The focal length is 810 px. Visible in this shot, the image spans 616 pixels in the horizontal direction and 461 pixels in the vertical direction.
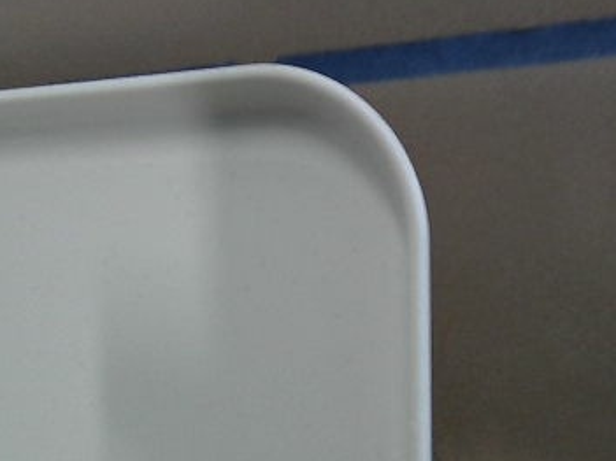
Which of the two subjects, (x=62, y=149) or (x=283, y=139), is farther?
(x=62, y=149)

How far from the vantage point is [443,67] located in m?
0.207

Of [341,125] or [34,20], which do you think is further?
[34,20]

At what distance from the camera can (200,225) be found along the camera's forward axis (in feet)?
0.642

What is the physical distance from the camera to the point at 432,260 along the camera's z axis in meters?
0.207

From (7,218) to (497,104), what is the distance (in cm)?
13.0

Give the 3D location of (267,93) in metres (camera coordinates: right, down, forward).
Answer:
(-0.009, -0.031, 0.186)

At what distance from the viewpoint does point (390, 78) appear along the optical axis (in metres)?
0.212

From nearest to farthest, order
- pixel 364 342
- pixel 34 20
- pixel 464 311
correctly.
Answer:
1. pixel 364 342
2. pixel 464 311
3. pixel 34 20

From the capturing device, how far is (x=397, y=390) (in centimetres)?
17.7

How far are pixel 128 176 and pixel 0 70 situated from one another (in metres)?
0.085

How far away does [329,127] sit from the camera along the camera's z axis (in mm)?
185

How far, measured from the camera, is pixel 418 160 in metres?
0.209

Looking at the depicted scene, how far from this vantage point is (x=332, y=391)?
0.598 ft

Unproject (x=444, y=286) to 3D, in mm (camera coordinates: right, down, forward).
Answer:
(35, 14, 206)

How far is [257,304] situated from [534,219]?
0.071 metres

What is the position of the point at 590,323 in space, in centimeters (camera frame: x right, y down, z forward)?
(6.8, 2.2, 19.2)

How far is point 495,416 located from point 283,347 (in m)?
0.057

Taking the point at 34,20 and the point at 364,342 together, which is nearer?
the point at 364,342

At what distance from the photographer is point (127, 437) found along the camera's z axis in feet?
0.659

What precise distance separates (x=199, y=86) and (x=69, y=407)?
0.287 ft

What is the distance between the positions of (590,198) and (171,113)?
10.3 centimetres

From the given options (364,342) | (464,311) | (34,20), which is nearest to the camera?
(364,342)
